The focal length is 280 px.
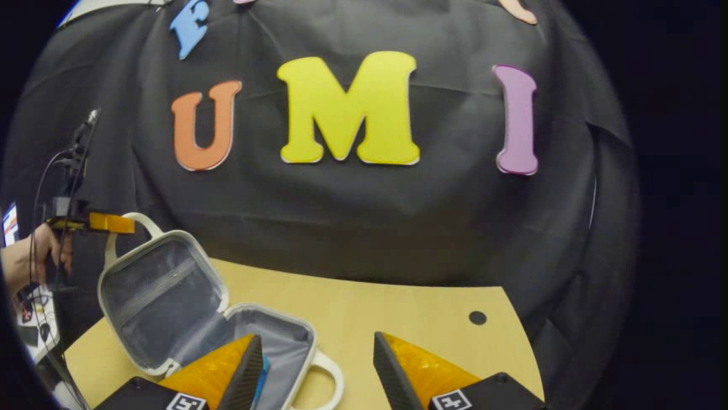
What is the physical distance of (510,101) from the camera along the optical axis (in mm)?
576

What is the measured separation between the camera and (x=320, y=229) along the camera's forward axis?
0.75 meters

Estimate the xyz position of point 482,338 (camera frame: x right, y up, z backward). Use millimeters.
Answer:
(283, -321, -512)

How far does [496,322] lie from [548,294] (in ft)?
1.03

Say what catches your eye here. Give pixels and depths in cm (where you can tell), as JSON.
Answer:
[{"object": "open suitcase", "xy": [215, 325]}, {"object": "bench", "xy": [433, 307], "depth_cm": 63.9}]

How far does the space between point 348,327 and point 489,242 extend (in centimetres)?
44.4

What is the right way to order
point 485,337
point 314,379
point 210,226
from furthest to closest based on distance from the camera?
1. point 210,226
2. point 485,337
3. point 314,379

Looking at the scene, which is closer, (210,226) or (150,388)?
(150,388)

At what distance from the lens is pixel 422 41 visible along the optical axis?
1.865 ft

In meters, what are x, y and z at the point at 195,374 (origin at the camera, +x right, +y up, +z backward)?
(-0.068, -0.079, -0.078)

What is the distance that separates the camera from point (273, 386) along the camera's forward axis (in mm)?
353

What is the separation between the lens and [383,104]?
0.64m

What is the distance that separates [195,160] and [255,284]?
0.49 meters

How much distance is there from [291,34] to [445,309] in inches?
36.26

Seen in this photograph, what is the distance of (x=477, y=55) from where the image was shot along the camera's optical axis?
1.826 feet

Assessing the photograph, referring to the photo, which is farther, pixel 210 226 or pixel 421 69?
pixel 210 226

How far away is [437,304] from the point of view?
25.61 inches

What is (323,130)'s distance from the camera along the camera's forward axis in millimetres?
677
